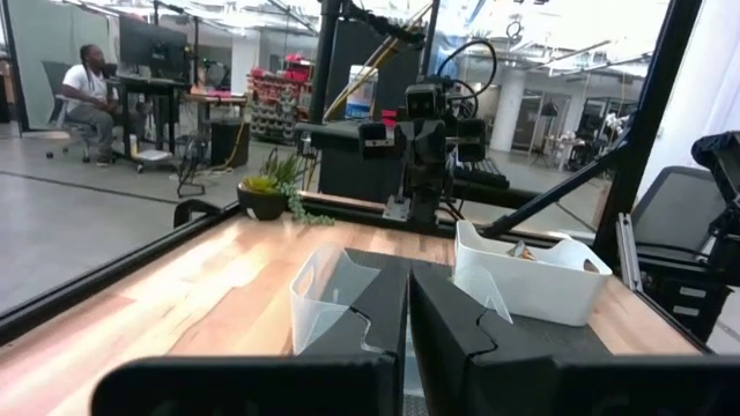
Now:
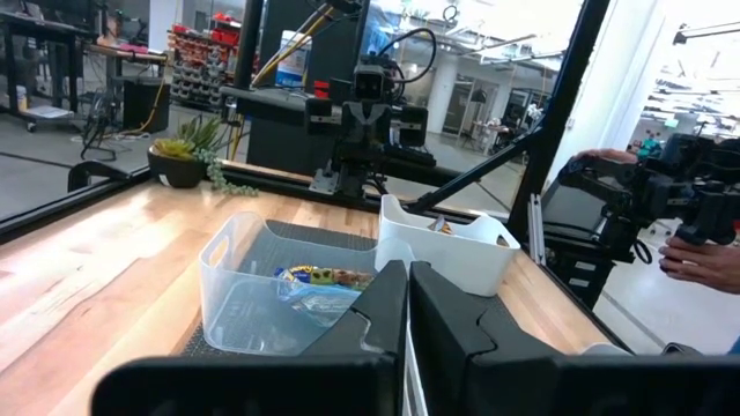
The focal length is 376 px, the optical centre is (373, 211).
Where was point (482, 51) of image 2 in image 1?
[551, 63]
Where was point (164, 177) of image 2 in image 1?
[251, 210]
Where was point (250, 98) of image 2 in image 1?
[323, 132]
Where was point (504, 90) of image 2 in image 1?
[578, 101]
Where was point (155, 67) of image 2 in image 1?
[237, 108]
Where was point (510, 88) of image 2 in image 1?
[584, 98]
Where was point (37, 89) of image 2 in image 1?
[144, 136]
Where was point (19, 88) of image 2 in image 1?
[131, 136]
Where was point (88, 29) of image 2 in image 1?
[184, 81]
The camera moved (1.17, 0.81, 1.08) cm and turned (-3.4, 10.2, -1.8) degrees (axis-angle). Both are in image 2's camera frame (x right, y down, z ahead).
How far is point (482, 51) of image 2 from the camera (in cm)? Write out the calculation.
In image 1: (551, 63)
Lens distortion: small
With the camera's turn undone = (551, 63) rotated by (3.4, -10.2, 1.8) degrees = (482, 52)
Parallax in y = 52 − 51 = 1 px, too small to triangulate
Depth ≈ 393.8 cm
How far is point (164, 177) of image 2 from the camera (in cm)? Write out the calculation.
In image 1: (251, 210)
Lens distortion: small
With the camera's turn undone = (251, 210) rotated by (3.4, -10.2, 1.8) degrees = (172, 181)
Parallax in x = 172 − 164 = 8 px, too small to triangulate
Depth ≈ 73.3 cm
